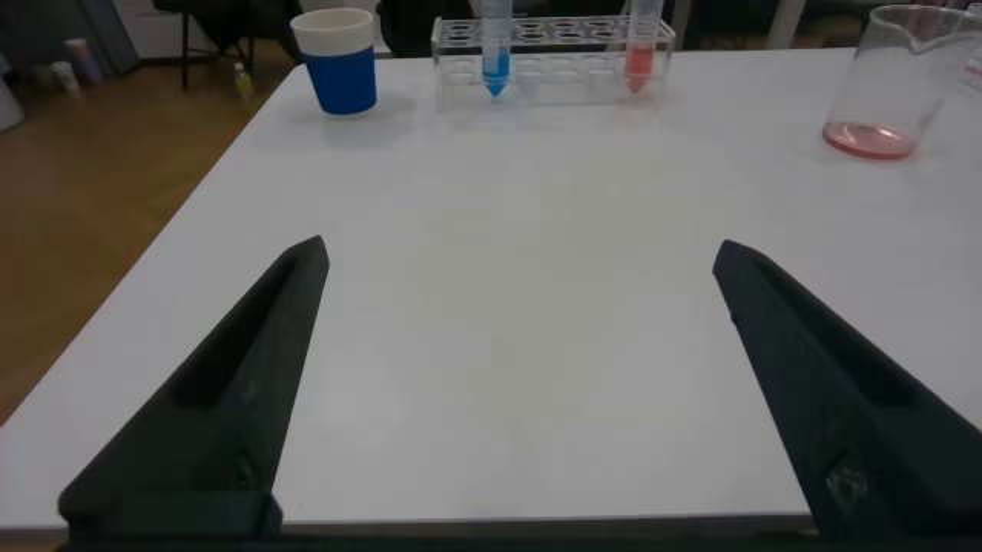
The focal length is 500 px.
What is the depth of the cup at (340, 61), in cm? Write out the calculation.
Real size ≈ 6.2 cm
Edge pixels: (307, 65), (373, 58)
Size in the image = √((373 − 307)² + (65 − 58)²) = 66 px
Distance = focal length × real size / size in the image = 500 × 6.2 / 66 = 47.0 cm
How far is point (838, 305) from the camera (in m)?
0.304
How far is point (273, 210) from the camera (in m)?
0.391
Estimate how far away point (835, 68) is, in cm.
58.3
